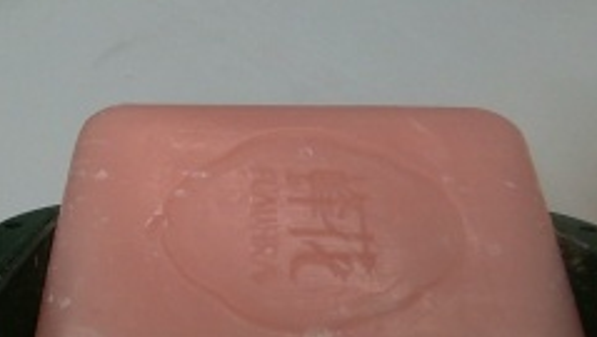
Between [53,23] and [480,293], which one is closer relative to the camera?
[480,293]

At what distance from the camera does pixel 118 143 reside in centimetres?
8.5

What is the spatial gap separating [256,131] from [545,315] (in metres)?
0.05

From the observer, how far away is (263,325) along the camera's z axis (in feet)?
0.23

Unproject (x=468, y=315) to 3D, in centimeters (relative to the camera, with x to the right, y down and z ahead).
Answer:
(2.2, 2.0, 7.2)

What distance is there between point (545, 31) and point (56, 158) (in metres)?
0.20

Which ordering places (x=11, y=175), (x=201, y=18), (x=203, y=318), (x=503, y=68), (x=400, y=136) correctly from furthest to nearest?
1. (x=201, y=18)
2. (x=503, y=68)
3. (x=11, y=175)
4. (x=400, y=136)
5. (x=203, y=318)

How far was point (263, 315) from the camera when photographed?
0.07m

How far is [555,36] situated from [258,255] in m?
0.20

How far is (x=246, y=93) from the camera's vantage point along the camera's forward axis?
210 millimetres

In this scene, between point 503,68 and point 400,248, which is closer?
point 400,248

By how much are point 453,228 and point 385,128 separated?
0.02 meters

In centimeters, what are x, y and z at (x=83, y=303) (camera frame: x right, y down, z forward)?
(-2.9, 1.8, 6.9)

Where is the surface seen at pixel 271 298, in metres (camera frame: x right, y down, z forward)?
(-0.004, 0.017, 0.071)

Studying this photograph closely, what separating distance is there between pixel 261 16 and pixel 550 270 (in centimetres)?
18.6

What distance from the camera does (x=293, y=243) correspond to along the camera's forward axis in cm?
7.6

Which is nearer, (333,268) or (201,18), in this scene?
(333,268)

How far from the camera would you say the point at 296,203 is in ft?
0.26

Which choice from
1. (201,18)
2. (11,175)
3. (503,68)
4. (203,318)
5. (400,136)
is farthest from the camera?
(201,18)

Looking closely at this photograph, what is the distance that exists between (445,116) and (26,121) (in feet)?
0.56

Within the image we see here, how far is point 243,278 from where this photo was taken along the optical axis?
7.2cm

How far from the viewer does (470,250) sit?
0.08 metres

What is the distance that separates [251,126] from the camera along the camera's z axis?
88 millimetres
